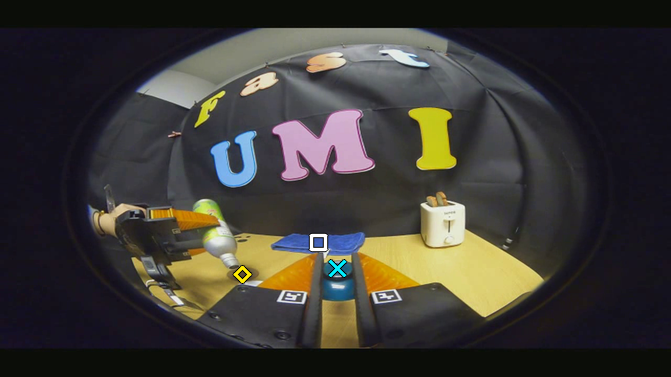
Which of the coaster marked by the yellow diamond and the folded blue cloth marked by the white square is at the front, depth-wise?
coaster
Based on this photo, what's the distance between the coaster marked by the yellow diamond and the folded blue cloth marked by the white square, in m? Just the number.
0.320
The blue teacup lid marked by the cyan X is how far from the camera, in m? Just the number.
0.121
